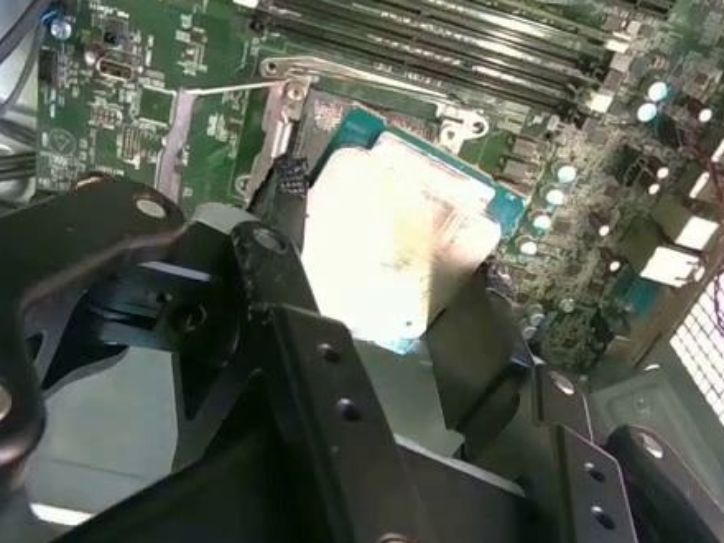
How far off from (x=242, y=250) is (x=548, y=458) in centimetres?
5.7

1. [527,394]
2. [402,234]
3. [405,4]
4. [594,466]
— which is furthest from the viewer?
[405,4]

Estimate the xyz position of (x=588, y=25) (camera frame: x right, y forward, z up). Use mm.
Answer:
(90, 265, 98)

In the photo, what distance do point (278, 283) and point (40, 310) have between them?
35 millimetres

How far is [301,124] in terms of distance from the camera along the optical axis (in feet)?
0.939

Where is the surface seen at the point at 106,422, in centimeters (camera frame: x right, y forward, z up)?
(-9.9, 24.8, -5.8)

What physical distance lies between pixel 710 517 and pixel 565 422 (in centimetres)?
2.5

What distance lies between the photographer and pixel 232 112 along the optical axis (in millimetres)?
287

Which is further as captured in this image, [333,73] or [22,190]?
[22,190]

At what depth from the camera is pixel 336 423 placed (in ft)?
0.243

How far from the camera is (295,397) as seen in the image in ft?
0.250

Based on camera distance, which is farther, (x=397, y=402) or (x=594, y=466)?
(x=397, y=402)

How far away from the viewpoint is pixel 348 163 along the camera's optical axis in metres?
0.134

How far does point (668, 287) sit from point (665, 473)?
239 millimetres

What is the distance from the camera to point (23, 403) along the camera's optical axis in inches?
2.39

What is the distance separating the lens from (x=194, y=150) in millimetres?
296

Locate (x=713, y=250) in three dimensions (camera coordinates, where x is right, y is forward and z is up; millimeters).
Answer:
(157, 296, 9)

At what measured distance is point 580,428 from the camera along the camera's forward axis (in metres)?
0.108

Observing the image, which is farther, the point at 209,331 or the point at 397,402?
the point at 397,402

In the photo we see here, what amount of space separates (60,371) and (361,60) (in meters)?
0.214

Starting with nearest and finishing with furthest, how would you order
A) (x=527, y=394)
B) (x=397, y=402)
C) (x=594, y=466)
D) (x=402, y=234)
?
(x=594, y=466) < (x=527, y=394) < (x=402, y=234) < (x=397, y=402)

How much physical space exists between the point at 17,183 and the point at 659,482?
1.041 feet

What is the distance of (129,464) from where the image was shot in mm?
232
